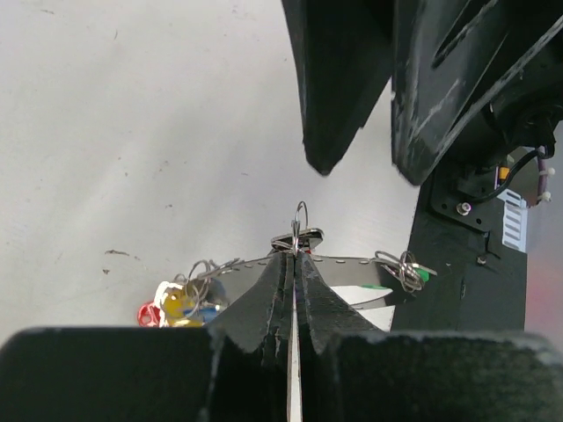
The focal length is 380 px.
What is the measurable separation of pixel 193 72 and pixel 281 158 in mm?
128

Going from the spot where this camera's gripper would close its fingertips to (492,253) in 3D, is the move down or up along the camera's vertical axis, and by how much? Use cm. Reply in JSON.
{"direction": "down", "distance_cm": 2.3}

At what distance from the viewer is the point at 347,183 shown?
375 mm

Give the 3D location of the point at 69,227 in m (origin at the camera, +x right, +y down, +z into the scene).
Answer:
(-0.168, 0.013, 0.310)

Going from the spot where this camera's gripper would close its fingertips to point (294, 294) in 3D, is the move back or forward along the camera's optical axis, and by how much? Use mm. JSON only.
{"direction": "back", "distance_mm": 47}

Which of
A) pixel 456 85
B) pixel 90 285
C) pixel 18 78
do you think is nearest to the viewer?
pixel 456 85

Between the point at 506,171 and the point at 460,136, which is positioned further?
the point at 506,171

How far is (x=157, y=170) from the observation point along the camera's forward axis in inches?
13.52

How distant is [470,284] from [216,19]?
386 mm

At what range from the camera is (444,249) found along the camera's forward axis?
36.5 cm

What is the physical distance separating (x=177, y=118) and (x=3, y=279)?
192 millimetres

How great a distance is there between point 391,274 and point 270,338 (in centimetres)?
10.8

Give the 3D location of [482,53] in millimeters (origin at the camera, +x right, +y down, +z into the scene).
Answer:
(65, -51, 121)

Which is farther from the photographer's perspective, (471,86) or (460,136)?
(460,136)

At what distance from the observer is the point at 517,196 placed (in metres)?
0.408

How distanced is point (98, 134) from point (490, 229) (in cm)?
38.8

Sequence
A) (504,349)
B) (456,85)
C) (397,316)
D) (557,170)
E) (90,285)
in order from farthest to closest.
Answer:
(557,170), (397,316), (90,285), (456,85), (504,349)

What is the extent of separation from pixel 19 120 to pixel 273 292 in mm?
341

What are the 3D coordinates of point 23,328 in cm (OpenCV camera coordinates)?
(-18.3, 8.4, 27.6)

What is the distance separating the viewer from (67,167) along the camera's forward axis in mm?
330

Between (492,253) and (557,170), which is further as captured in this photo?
(557,170)

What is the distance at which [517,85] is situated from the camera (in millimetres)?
302

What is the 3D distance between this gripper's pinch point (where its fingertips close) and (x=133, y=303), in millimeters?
195

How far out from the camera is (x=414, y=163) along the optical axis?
0.117m

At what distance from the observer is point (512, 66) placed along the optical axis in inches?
4.70

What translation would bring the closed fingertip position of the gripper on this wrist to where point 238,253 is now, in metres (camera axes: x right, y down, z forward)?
(-0.041, 0.016, 0.177)

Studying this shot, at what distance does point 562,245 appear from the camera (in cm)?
39.3
